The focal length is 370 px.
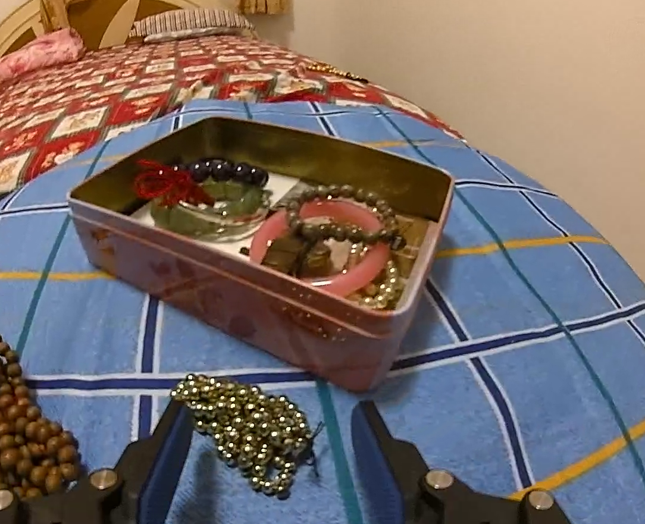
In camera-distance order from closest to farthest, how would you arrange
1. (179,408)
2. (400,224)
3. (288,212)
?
1. (179,408)
2. (288,212)
3. (400,224)

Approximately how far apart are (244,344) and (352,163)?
154mm

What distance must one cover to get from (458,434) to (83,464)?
0.156 metres

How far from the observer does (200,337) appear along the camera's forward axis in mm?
162

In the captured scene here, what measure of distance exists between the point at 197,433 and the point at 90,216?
127 millimetres

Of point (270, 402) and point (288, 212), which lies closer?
point (270, 402)

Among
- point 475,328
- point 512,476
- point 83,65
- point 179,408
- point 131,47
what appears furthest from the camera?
point 131,47

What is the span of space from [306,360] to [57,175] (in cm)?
29.4

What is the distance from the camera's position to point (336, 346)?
0.451 ft

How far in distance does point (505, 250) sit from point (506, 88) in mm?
1301

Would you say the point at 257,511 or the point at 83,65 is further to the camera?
the point at 83,65

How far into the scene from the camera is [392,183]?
0.250m

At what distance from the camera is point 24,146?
14.39 inches

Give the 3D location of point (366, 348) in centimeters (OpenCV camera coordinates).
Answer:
(1.7, 3.1, 13.1)

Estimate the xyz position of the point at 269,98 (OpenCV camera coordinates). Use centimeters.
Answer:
(-6.7, -23.3, 47.6)

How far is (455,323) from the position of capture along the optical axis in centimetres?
18.5

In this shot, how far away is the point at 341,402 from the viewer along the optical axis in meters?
0.144

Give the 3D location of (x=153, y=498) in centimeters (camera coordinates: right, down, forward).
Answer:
(-3.7, 5.3, 6.3)

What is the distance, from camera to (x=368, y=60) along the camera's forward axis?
199.2cm

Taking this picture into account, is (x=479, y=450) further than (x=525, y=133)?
No

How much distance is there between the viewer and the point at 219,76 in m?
0.557

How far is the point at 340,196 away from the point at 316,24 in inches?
94.85

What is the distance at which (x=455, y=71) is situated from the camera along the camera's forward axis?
1392mm
